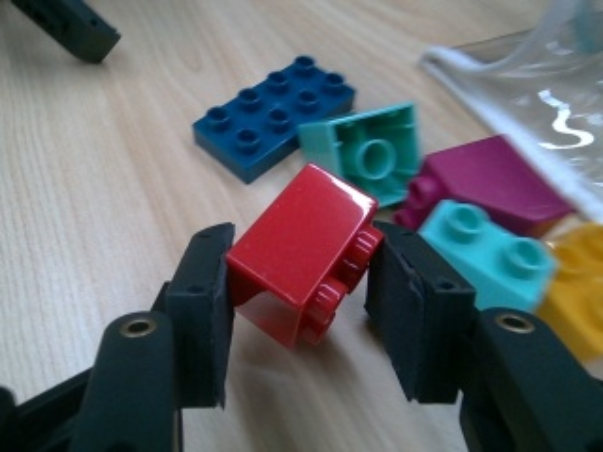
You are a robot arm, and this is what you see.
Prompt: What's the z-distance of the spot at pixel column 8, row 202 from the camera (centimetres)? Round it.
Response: 14

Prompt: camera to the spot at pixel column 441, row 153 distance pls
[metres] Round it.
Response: 0.12

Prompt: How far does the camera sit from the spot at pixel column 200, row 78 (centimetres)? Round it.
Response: 18

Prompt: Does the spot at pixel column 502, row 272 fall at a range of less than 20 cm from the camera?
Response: Yes.

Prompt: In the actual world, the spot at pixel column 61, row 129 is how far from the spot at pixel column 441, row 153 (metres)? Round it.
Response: 0.15

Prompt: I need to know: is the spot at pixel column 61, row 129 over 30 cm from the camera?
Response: No.

